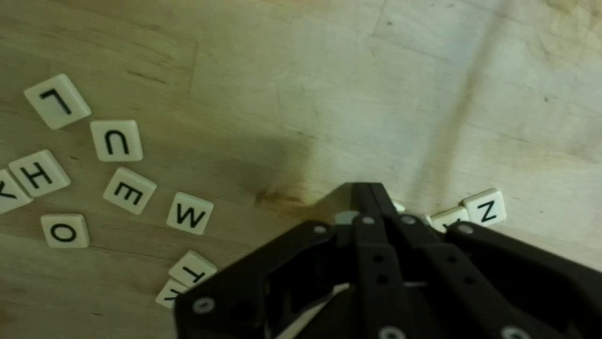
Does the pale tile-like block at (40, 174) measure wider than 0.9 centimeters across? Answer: yes
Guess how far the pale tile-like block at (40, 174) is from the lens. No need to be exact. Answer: 6 inches
